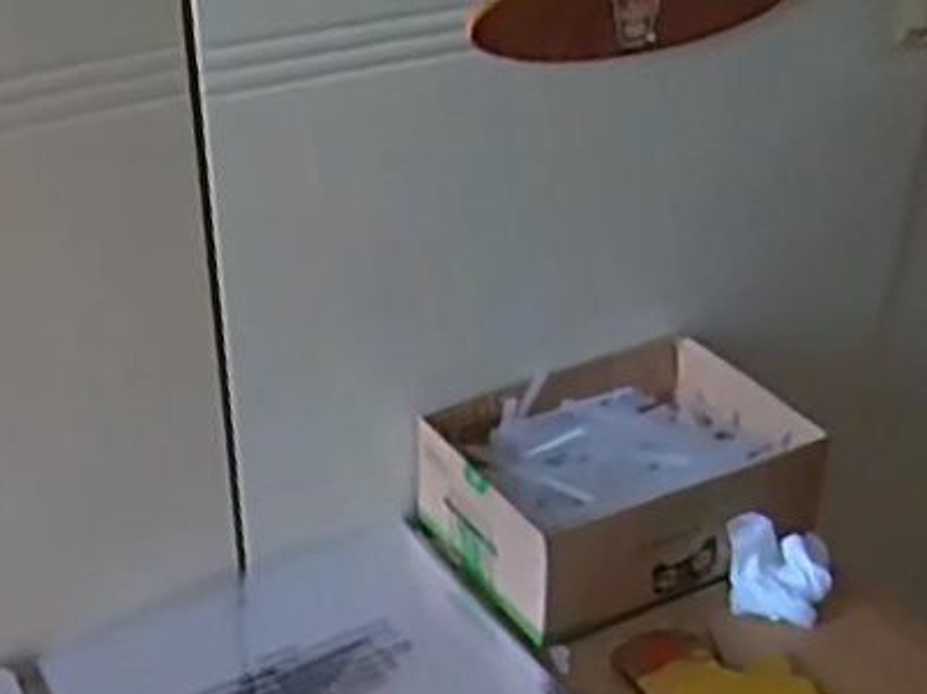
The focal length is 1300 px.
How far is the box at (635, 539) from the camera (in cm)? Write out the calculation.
Edges: (444, 553), (810, 420)
Actual size ≈ 21.3 cm
Size in the image = sqrt((810 - 444)^2 + (553 - 420)^2) = 389 px
Distance = focal length * actual size / size in the image = 1300 * 21.3 / 389 = 71.2 cm
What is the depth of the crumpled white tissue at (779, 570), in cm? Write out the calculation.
Edges: (763, 514), (764, 619)
Actual size ≈ 5.4 cm
Size in the image = sqrt((764 - 763)^2 + (619 - 514)^2) = 105 px
Distance = focal length * actual size / size in the image = 1300 * 5.4 / 105 = 66.9 cm
